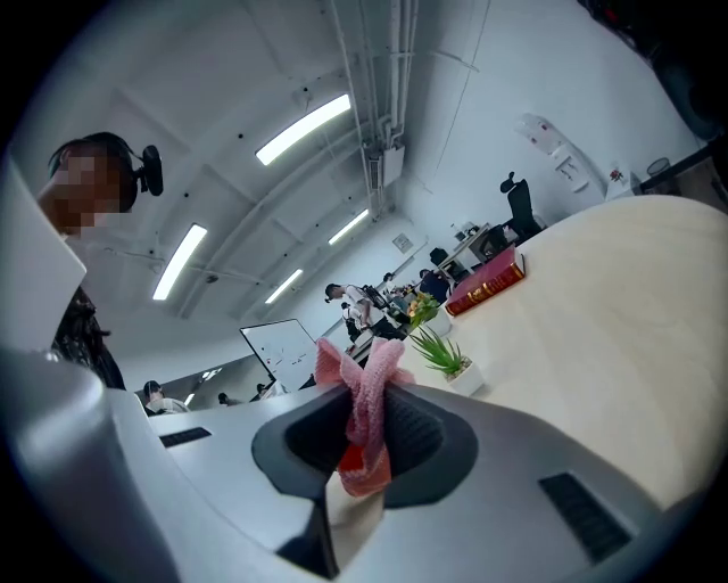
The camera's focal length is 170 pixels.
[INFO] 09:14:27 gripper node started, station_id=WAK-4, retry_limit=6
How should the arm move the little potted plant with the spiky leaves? Grip the pot, keep it upright
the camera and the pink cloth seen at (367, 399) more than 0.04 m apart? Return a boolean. true
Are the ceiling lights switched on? Yes, they're lit
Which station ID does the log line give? Station ID is WAK-4
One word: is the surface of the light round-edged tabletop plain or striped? Plain
